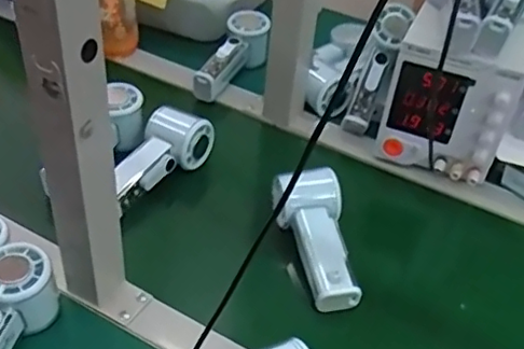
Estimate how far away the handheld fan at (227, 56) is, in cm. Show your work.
Opposite edges: (263, 13), (208, 102)
Real size ≈ 13.8 cm
Size in pixels = √((263 − 208)² + (102 − 13)²) = 105 px
Focal length ≈ 640 px
Depth = focal length × real size ÷ size in pixels = 640 × 13.8 ÷ 105 = 84.1 cm
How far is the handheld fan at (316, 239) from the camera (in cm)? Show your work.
Opposite edges: (304, 171), (333, 311)
Real size ≈ 13.7 cm
Size in pixels = √((333 − 304)² + (311 − 171)²) = 143 px
Depth = focal length × real size ÷ size in pixels = 640 × 13.7 ÷ 143 = 61.3 cm
